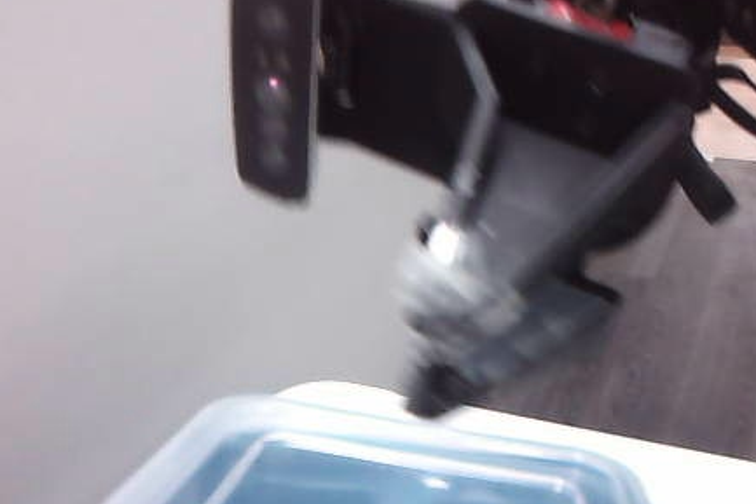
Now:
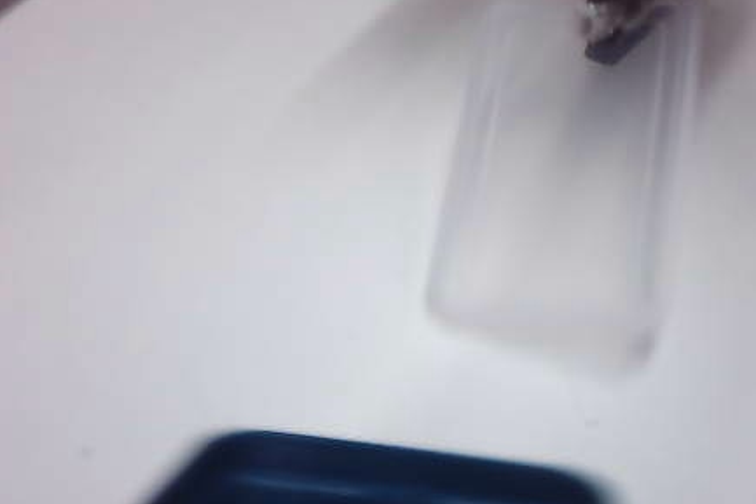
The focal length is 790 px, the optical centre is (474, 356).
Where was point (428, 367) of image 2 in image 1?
out of view
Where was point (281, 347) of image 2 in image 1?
out of view
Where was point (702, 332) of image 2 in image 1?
out of view
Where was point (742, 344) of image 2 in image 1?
out of view
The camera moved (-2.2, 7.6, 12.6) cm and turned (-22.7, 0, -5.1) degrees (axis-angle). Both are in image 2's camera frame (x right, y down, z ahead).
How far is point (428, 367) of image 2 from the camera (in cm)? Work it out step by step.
Match in image 1: out of view, so can't triangulate
Estimated depth ≈ 20.7 cm
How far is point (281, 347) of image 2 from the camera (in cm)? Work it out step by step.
Match in image 1: out of view, so can't triangulate
Estimated depth ≈ 21.0 cm
